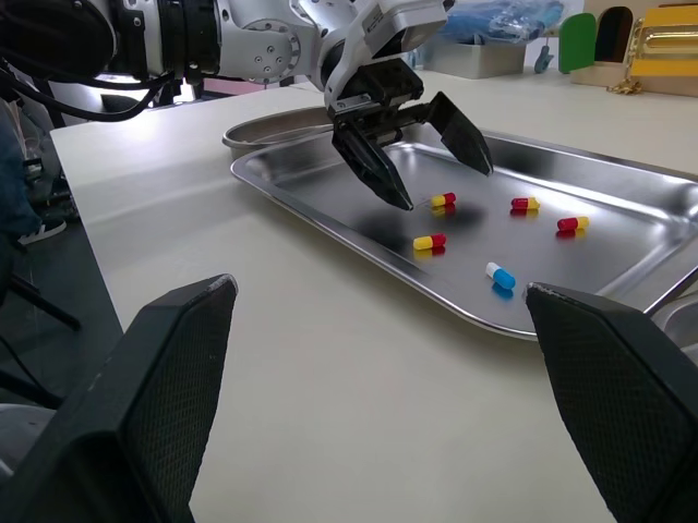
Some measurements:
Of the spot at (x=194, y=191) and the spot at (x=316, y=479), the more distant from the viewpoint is the spot at (x=194, y=191).
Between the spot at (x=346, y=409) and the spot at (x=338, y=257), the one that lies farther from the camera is the spot at (x=338, y=257).
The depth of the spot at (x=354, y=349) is 7.3 inches.
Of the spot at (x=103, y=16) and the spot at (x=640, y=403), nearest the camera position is the spot at (x=640, y=403).
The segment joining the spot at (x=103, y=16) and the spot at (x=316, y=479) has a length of 11.6 inches.
